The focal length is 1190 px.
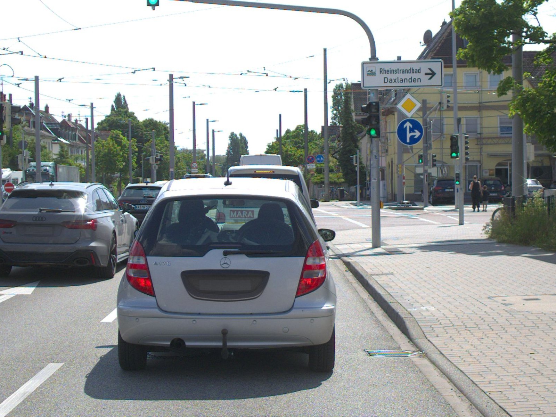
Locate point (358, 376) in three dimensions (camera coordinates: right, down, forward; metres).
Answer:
(0.64, 1.33, 9.54)

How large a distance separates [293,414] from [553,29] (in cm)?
2322

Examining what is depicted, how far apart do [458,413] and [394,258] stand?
1394 cm

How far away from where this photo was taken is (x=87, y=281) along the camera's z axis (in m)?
17.7

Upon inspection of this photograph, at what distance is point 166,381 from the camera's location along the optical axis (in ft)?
30.3

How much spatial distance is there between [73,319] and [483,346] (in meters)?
4.62

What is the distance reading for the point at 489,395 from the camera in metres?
8.65

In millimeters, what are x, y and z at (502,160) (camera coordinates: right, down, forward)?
(14775, -3112, 78590)

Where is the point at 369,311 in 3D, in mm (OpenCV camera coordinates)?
(1091, 1222, 14257)

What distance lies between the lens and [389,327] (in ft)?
42.0

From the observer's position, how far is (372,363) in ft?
33.6

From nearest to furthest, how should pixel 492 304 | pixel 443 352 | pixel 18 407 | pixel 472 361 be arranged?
1. pixel 18 407
2. pixel 472 361
3. pixel 443 352
4. pixel 492 304

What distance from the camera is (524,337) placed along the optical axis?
11529 millimetres

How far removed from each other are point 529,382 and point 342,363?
4.64 ft

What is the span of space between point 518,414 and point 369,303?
24.6ft

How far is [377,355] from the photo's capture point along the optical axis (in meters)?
10.9

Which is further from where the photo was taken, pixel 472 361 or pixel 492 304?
pixel 492 304

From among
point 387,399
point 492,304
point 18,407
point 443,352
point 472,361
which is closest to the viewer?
point 18,407

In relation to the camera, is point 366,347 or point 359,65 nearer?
point 366,347

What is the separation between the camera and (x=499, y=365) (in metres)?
9.96

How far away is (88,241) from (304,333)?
887 cm

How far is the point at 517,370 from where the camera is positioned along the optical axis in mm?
9610

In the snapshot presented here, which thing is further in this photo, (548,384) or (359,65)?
(359,65)
